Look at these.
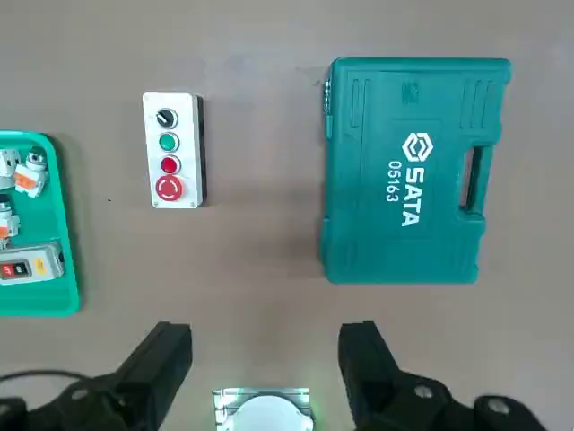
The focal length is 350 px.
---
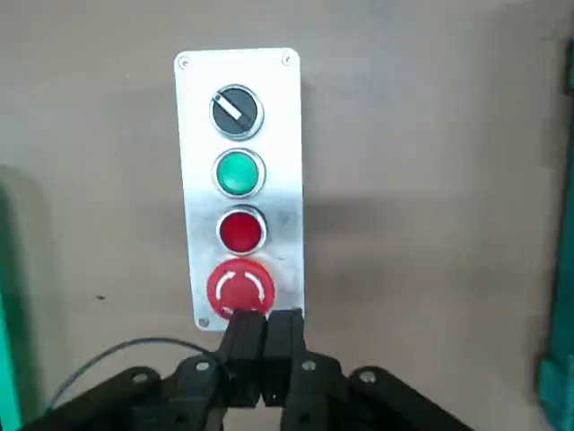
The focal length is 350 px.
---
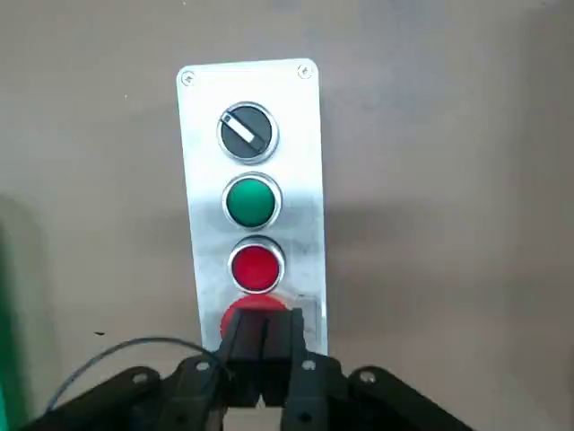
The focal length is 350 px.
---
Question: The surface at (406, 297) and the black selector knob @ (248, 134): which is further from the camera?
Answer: surface at (406, 297)

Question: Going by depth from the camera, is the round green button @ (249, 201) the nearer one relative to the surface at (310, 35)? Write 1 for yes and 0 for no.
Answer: 1

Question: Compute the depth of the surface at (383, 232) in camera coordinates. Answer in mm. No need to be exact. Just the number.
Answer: 248

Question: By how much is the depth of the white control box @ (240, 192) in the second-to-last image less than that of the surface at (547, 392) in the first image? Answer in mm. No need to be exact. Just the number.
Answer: 523

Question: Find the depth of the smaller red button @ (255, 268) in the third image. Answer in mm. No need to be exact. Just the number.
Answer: 172

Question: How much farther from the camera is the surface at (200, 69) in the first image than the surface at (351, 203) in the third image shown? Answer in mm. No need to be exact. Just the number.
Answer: 296

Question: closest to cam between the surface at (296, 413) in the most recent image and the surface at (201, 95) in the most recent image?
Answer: surface at (296, 413) in the most recent image

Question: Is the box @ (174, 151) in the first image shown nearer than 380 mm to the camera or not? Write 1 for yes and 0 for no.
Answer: 0

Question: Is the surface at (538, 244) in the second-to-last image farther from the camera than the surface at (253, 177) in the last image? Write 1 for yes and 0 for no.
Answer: 1

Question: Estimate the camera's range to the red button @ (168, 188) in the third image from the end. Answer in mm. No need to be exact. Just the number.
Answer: 508

